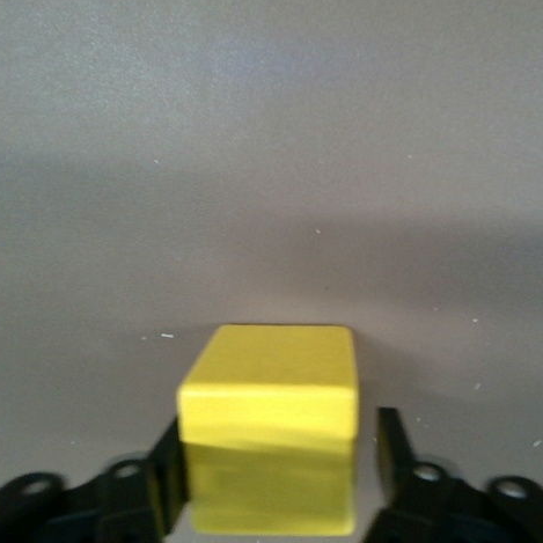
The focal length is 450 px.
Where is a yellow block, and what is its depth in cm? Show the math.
Location: (271, 418)
Endpoints: (178, 430), (358, 430)
Size in pixels = 358 − 178 = 180 px
Actual size ≈ 4.9 cm
Distance = focal length × actual size ÷ size in pixels = 450 × 4.9 ÷ 180 = 12.2 cm
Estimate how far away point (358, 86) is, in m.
0.15
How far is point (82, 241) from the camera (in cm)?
16.5
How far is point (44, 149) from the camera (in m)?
0.16
